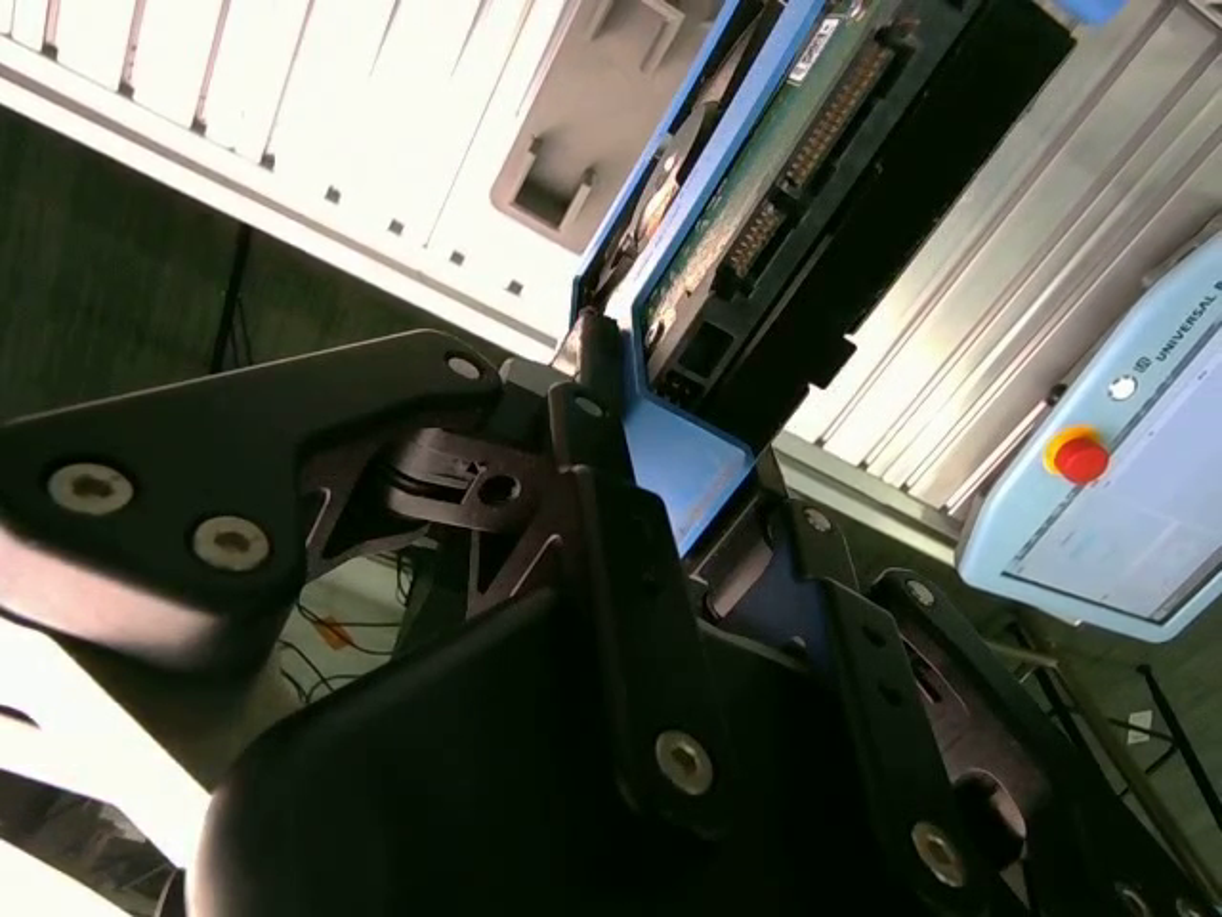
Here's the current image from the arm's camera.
Query: How wide must the gripper open to fit around the red button? Reply in plain English.
Result: 28 mm, roughly.
Query: What's the depth of the red button in this frame? Reply in plain English.
Result: Close to 475 mm.
